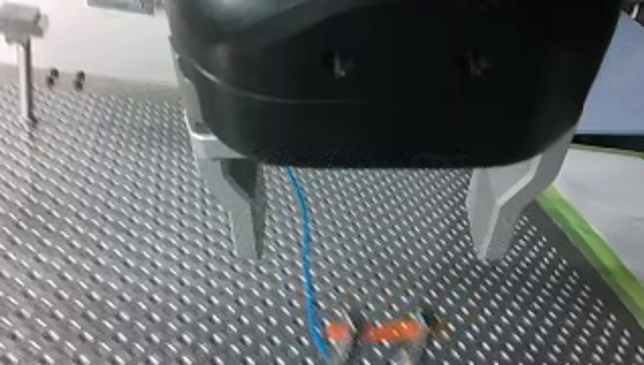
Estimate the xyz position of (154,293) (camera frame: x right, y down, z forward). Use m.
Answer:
(-0.118, 0.078, 0.433)

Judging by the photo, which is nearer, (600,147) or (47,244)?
(47,244)

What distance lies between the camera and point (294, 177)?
0.634m

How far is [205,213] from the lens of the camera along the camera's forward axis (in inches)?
21.28

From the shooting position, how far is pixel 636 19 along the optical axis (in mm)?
1294

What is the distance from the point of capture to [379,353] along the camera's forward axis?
425 millimetres

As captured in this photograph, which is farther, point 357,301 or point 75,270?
point 357,301

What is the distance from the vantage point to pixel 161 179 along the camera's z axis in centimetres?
57.7

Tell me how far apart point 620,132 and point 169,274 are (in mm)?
777

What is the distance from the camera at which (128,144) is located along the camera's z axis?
0.625 meters

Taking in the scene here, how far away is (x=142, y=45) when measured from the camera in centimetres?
93.6

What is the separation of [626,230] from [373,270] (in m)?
0.355

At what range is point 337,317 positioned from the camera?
0.449 m

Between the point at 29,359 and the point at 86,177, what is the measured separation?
22.5 centimetres

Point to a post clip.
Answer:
[373,335]

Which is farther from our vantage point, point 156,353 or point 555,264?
point 555,264

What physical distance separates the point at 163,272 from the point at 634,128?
807 millimetres

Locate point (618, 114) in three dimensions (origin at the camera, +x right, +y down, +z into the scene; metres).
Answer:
(0.474, -0.108, 0.993)
